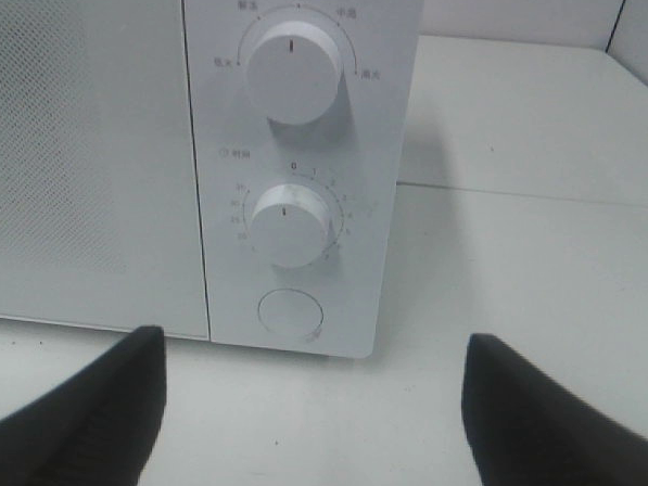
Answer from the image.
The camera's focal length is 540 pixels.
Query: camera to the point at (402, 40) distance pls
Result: Somewhere near 21.0 cm.
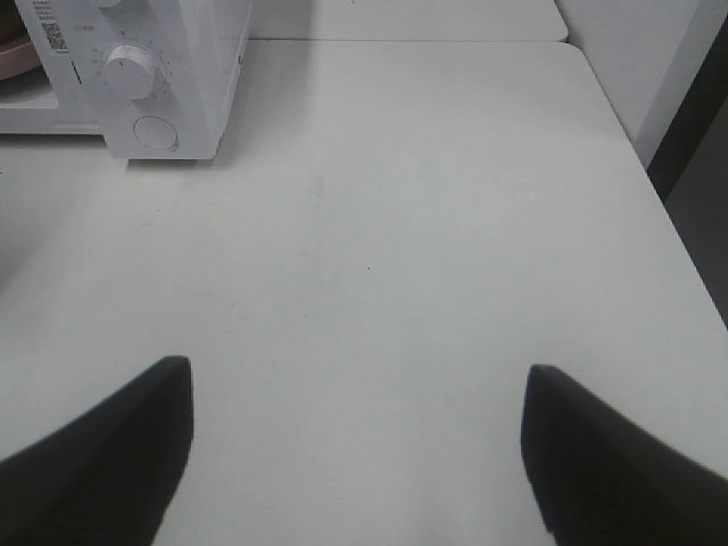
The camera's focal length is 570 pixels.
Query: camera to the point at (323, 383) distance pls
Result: Somewhere near 37.5 cm.
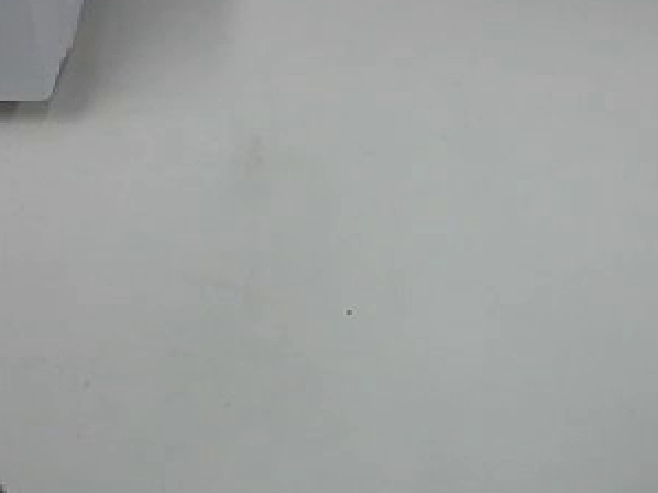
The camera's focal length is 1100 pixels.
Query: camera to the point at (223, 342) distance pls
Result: Somewhere near 43.1 cm.
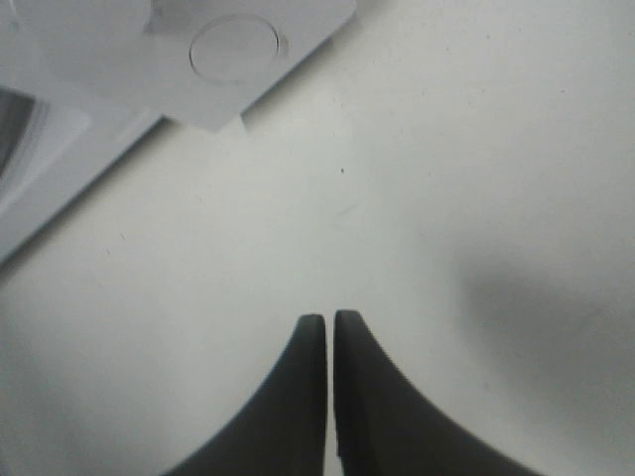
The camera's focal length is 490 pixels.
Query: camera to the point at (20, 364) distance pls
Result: Somewhere near 30.7 cm.
